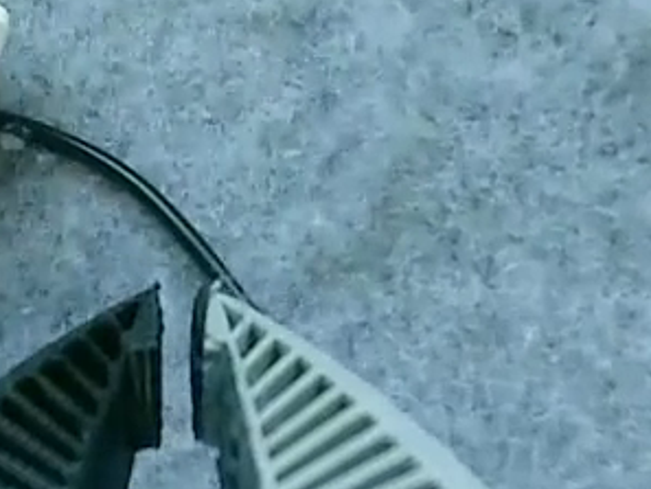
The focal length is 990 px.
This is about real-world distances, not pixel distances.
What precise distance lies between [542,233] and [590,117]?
0.02 metres

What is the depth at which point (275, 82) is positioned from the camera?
0.15 metres

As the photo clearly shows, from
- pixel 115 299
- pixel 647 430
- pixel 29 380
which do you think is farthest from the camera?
pixel 115 299

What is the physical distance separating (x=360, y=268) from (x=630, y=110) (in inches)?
1.66

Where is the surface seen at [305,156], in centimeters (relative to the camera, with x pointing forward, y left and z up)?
(15.0, 0.3, 1.3)

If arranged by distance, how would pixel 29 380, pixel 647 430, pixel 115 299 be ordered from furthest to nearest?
pixel 115 299, pixel 647 430, pixel 29 380

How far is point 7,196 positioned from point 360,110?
62mm

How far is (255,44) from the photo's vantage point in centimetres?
15.4

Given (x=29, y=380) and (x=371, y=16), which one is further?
(x=371, y=16)

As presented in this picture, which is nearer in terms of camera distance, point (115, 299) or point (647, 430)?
point (647, 430)

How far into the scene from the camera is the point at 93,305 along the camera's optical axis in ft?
0.51

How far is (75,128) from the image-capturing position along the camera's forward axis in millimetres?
161

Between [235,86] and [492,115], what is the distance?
0.130ft

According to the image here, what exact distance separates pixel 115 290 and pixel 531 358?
0.06 m

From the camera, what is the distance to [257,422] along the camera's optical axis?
0.10 meters

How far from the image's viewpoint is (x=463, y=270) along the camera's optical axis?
0.465 feet

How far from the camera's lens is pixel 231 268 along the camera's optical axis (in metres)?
0.15

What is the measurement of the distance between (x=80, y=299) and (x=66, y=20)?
1.89 inches

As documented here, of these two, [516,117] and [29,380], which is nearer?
[29,380]

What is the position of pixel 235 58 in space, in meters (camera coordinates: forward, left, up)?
(0.155, 0.014, 0.030)

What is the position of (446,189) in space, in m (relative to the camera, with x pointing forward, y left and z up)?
(0.144, -0.017, 0.008)

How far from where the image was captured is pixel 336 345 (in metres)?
0.14

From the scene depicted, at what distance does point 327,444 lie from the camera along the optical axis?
10.0 centimetres
